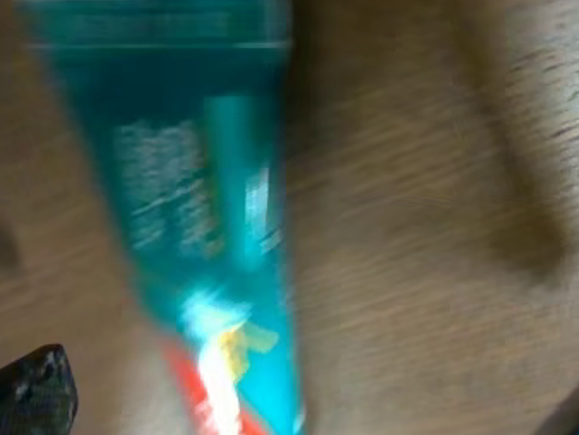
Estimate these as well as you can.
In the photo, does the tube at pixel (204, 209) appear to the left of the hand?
yes

